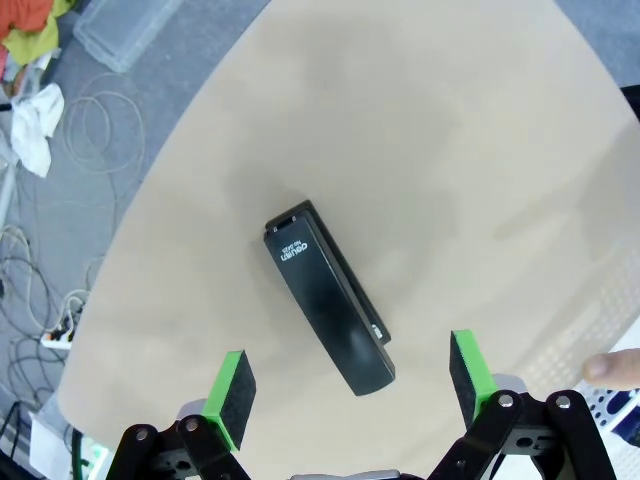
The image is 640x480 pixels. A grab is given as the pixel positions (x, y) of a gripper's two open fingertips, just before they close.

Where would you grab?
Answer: [[296, 311], [368, 273]]

